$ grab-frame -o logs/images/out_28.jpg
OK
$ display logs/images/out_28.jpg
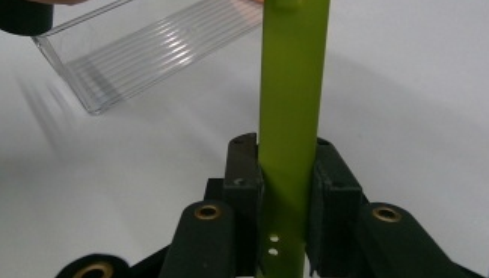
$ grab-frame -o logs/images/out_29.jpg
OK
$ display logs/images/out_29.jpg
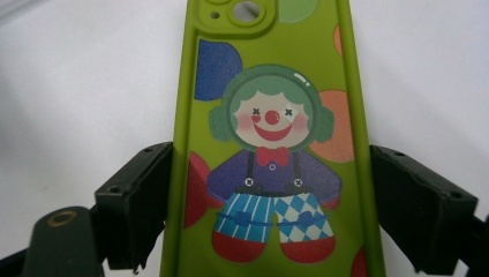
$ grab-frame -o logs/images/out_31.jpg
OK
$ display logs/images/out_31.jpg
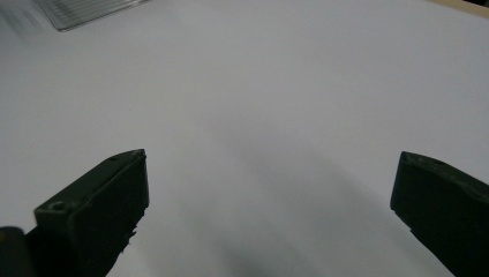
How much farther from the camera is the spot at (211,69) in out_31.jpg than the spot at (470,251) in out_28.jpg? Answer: 76 mm
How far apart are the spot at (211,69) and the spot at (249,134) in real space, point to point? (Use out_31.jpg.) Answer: 86 mm
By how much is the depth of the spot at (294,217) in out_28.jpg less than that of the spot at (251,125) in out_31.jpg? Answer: 104 mm
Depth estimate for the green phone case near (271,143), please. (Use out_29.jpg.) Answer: 85 mm
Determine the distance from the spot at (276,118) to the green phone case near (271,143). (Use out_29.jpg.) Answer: 9 mm
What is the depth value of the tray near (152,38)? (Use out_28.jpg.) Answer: 332 mm
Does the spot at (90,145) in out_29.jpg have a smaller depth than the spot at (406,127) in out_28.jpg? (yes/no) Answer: yes
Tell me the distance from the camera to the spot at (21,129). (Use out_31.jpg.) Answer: 194 mm
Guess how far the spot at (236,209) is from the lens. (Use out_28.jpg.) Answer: 76 mm
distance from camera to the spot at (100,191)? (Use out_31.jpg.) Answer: 63 mm
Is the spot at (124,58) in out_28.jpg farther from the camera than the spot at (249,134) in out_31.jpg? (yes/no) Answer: yes
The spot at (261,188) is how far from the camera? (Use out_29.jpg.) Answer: 80 mm
